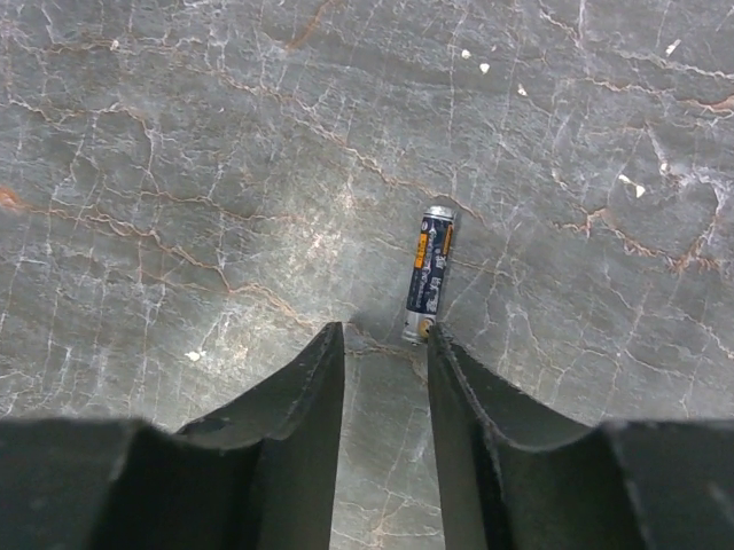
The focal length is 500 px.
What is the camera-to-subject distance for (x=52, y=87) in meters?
0.171

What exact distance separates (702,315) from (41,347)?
217 mm

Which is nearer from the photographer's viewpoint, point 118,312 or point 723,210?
point 723,210

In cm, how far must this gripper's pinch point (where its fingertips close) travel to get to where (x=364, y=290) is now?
1.7

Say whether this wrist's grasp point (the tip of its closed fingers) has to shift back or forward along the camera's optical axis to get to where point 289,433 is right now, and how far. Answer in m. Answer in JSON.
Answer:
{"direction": "back", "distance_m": 0.079}

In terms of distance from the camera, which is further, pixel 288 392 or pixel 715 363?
pixel 715 363

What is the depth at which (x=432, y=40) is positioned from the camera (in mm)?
153

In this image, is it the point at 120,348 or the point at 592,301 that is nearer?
the point at 592,301

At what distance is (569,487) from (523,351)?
0.388ft

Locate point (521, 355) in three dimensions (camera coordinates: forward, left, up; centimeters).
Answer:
(15.4, -4.9, -2.5)

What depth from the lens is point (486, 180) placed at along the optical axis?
0.502 ft

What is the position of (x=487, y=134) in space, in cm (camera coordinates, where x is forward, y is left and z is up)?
(15.2, -3.8, 4.4)

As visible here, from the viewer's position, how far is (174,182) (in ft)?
0.547

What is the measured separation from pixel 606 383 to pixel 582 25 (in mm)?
110

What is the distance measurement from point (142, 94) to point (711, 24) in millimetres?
179

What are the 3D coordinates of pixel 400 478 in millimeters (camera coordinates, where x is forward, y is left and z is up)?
(160, -11, -66)

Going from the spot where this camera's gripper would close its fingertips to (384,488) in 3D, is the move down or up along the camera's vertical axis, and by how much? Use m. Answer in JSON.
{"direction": "down", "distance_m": 0.053}

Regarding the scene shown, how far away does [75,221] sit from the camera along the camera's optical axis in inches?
6.78

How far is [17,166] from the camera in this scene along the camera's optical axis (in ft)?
0.572

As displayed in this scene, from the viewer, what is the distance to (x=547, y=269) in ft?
0.497

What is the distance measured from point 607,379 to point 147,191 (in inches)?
6.33

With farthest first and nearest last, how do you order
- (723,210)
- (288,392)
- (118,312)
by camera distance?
(118,312) > (723,210) > (288,392)

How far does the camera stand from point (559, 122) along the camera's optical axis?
0.149 metres

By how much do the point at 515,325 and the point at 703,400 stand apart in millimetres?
62

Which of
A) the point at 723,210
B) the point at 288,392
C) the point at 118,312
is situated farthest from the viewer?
the point at 118,312

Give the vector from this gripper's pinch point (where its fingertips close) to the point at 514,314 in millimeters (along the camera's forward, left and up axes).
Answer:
(4, -41, 5)

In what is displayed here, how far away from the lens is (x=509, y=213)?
15.2cm
